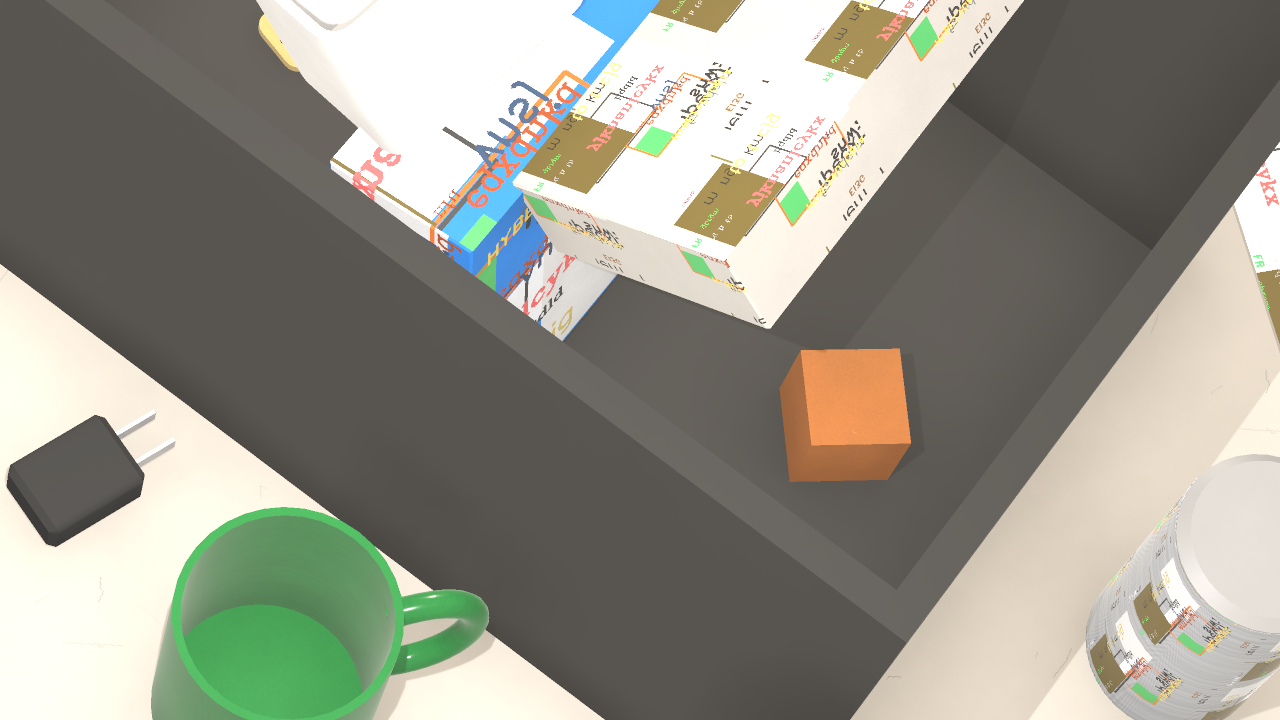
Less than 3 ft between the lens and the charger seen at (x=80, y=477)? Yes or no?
No.
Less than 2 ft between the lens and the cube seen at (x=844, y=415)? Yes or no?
No.
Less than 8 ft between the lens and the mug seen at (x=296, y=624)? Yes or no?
Yes.
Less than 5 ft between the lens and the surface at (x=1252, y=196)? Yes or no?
No.
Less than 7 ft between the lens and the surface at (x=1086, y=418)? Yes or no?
Yes.
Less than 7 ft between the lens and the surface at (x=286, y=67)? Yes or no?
Yes.
